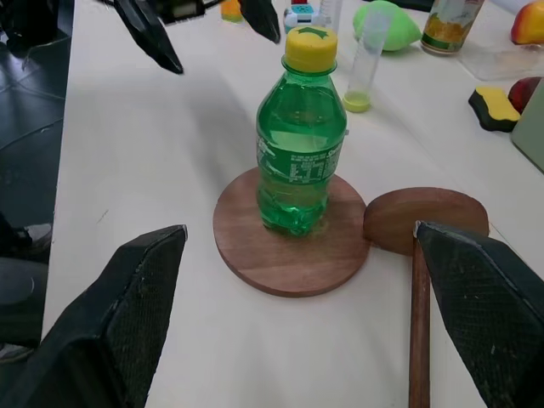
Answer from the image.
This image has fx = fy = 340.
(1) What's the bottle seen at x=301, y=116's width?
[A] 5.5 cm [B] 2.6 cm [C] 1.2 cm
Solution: A
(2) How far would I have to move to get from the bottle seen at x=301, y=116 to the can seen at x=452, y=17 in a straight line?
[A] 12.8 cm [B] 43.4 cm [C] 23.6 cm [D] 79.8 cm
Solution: B
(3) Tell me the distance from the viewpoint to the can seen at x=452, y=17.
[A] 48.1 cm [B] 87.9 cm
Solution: A
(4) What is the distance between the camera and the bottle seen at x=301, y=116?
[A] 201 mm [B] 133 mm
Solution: A
